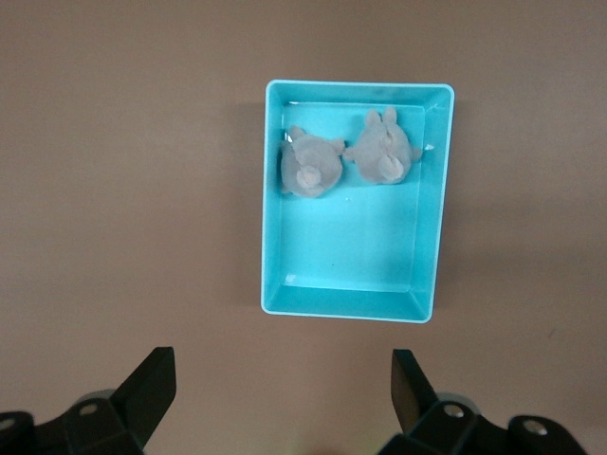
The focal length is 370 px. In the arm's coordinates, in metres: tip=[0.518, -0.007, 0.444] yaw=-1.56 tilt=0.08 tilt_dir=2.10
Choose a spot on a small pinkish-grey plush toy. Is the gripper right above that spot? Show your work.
Small pinkish-grey plush toy: pixel (382, 154)
Where the gripper would land: (318, 234)
Offset right in the image ≈ 0.092 m
Offset up in the image ≈ 0.122 m
Image right, in the arm's axes = (cos(yaw), sin(yaw)) = (cos(-1.56), sin(-1.56)) = (0.011, -1.000)
Image up, in the arm's axes = (-sin(yaw), cos(yaw)) = (1.000, 0.011)
Move = offset right × image right + offset up × image up = 0.092 × (0.011, -1.000) + 0.122 × (1.000, 0.011) = (0.123, -0.091) m
Goal = tip + move = (0.518, -0.007) + (0.123, -0.091) = (0.641, -0.098) m
Length of the move = √(0.123² + (-0.091)²) = 0.153 m
Lined up (within 0.02 m)? 0.153 ≥ 0.02, so no
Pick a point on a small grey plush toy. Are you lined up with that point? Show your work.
Small grey plush toy: pixel (310, 163)
Where the gripper would land: (318, 234)
Offset right in the image ≈ -0.007 m
Offset up in the image ≈ 0.112 m
Image right, in the arm's axes = (cos(yaw), sin(yaw)) = (cos(-1.56), sin(-1.56)) = (0.011, -1.000)
Image up, in the arm's axes = (-sin(yaw), cos(yaw)) = (1.000, 0.011)
Move = offset right × image right + offset up × image up = -0.007 × (0.011, -1.000) + 0.112 × (1.000, 0.011) = (0.112, 0.008) m
Goal = tip + move = (0.518, -0.007) + (0.112, 0.008) = (0.630, 0.001) m
Length of the move = √(0.112² + 0.008²) = 0.112 m
Lined up (within 0.02 m)? 0.112 ≥ 0.02, so no
